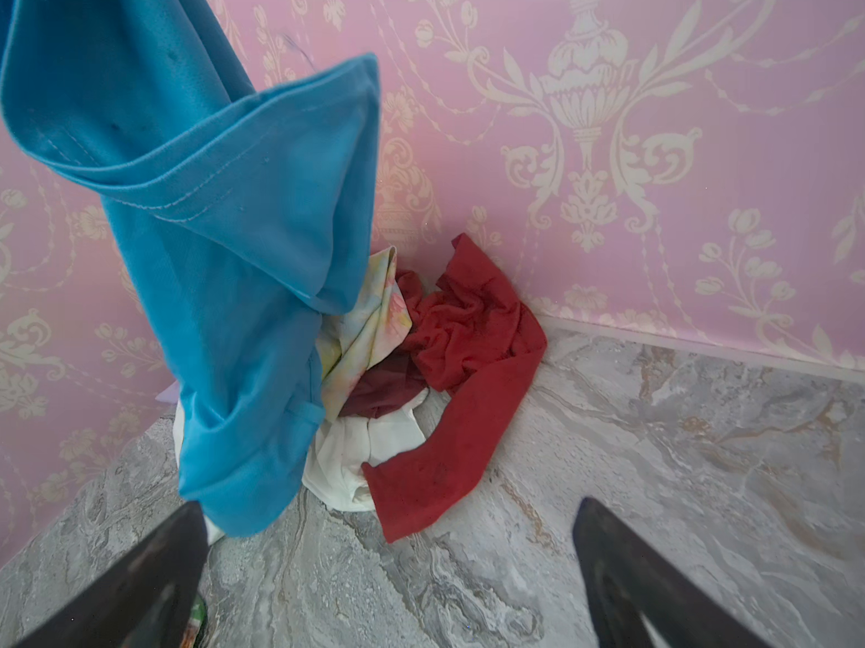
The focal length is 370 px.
Does the TCP fall short of the white cloth located at (352, 441) after 0.1 m along its heading? -> Yes.
Quick one: lateral offset from the jaws to the white cloth located at (352, 441)? Answer in meters. -> To be in line with the white cloth located at (352, 441), the fingertips should slide 0.036 m left.
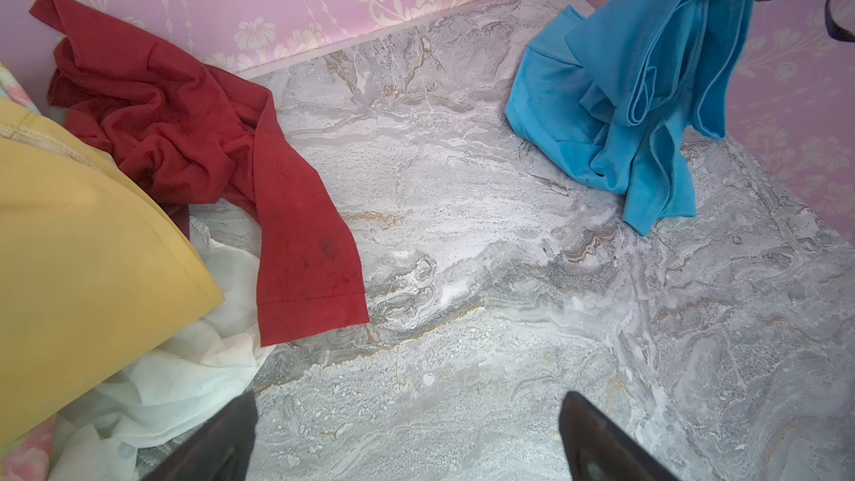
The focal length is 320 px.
Quick one: lateral offset from the jaws to the white cloth located at (177, 385)? Answer in meters. -> To be in line with the white cloth located at (177, 385), the fingertips should slide 0.174 m left.
